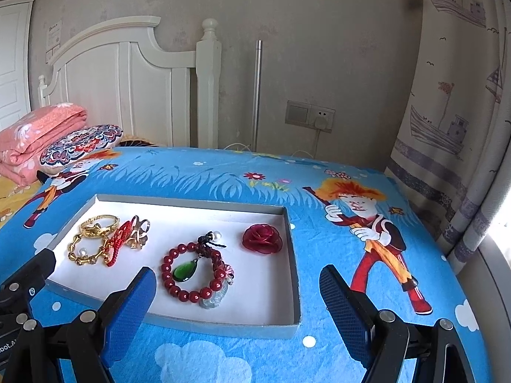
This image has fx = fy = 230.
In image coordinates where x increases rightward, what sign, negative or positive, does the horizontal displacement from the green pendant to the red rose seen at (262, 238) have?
positive

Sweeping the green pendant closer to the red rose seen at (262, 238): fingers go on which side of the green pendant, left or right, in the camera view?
left

